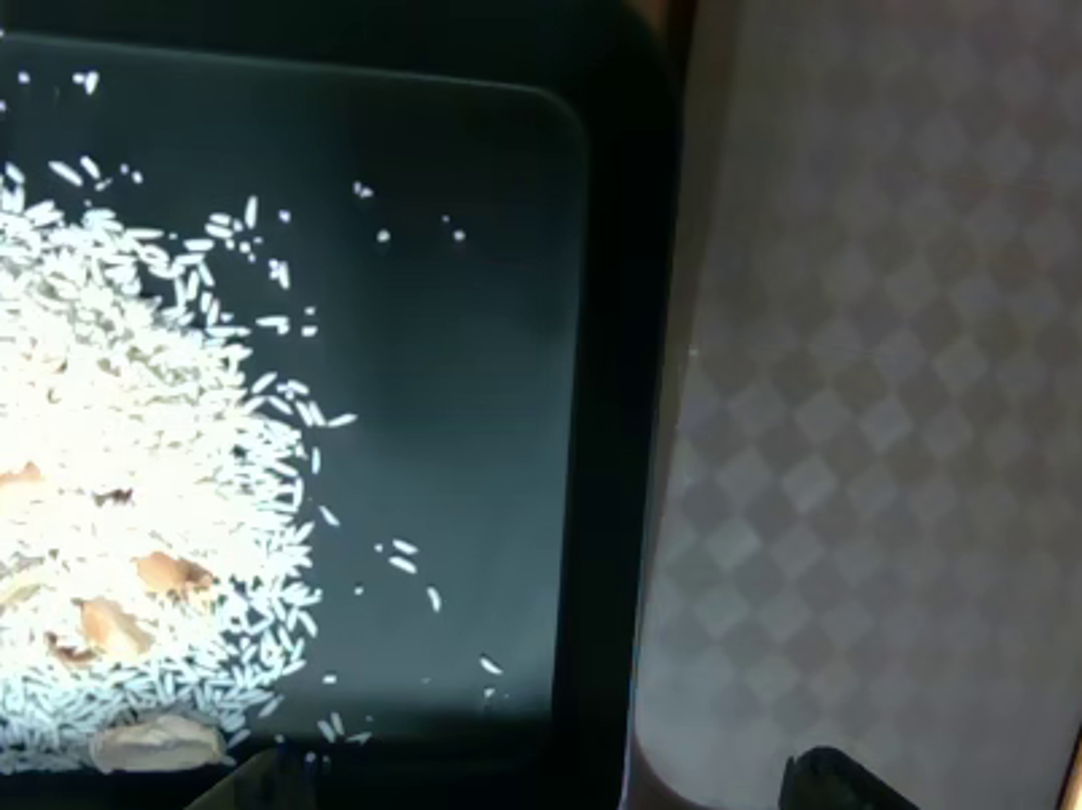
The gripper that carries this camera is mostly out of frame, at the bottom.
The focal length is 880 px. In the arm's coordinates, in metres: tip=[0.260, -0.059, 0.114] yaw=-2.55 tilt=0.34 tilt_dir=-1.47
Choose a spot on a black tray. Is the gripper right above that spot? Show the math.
Black tray: pixel (485, 106)
Spot straight below the gripper: (456, 547)
Error right in the picture ≈ 0.007 m
Error up in the picture ≈ 0.102 m
Picture right, in the arm's axes = (cos(yaw), sin(yaw)) = (cos(-2.55), sin(-2.55)) = (-0.830, -0.558)
Picture up, in the arm's axes = (-sin(yaw), cos(yaw)) = (0.558, -0.830)
Move = error right × picture right + error up × picture up = 0.007 × (-0.830, -0.558) + 0.102 × (0.558, -0.830) = (0.051, -0.089) m
Goal = tip + move = (0.260, -0.059) + (0.051, -0.089) = (0.311, -0.148) m
Distance to move = √(0.051² + (-0.089)²) = 0.103 m
Lined up (within 0.02 m)? 0.103 ≥ 0.02, so no
